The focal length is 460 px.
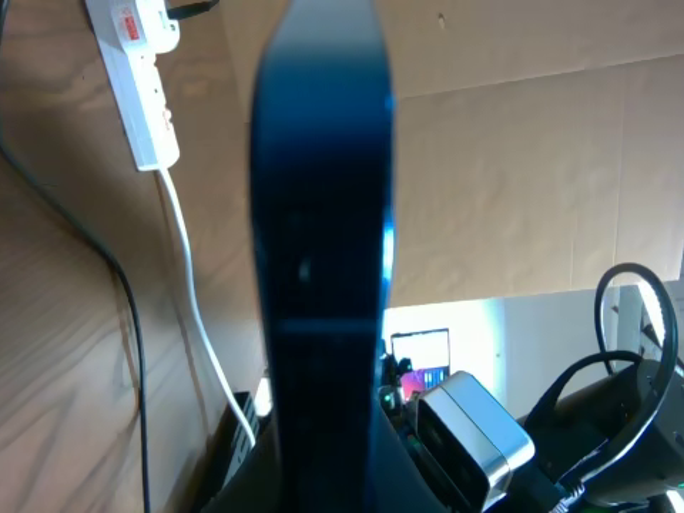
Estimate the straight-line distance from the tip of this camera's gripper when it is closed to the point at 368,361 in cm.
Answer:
4.9

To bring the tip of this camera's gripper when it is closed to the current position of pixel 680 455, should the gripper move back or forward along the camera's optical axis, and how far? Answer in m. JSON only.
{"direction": "forward", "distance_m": 0.120}

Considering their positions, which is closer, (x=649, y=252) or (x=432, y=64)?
(x=432, y=64)

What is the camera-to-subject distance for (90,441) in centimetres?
33.1

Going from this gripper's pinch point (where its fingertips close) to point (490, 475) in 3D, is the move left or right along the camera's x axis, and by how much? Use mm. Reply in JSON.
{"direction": "right", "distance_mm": 60}

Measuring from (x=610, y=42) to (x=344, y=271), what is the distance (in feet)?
3.03

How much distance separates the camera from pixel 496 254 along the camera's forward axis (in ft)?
3.00

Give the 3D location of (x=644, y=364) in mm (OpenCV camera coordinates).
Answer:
(160, 57, 244)

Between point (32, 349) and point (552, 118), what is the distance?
83.1 centimetres

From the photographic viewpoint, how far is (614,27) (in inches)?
30.00

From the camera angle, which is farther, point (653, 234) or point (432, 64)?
point (653, 234)

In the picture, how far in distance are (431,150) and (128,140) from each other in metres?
0.56

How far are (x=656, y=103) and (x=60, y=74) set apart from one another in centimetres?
88.9

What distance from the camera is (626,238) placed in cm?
88.2

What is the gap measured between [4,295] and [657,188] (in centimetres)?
97.8

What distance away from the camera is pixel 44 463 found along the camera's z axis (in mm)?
286

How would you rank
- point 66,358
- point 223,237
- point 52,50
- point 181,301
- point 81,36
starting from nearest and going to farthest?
point 66,358
point 52,50
point 81,36
point 181,301
point 223,237

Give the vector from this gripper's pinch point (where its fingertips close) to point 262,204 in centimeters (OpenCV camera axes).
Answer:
(-0.6, -3.9, -5.0)

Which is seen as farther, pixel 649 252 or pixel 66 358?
pixel 649 252

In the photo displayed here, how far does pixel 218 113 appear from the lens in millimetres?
716

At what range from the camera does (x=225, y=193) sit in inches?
27.62

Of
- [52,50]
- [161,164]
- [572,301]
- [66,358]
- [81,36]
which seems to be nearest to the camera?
[66,358]

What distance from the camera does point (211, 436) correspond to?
0.55 m

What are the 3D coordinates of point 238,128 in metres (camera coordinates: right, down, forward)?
(-0.182, -0.225, 0.814)

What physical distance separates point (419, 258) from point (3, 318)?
0.75m

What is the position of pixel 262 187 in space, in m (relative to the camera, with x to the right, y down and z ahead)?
(-0.008, -0.007, 0.044)

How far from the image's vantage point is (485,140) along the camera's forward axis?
0.84 meters
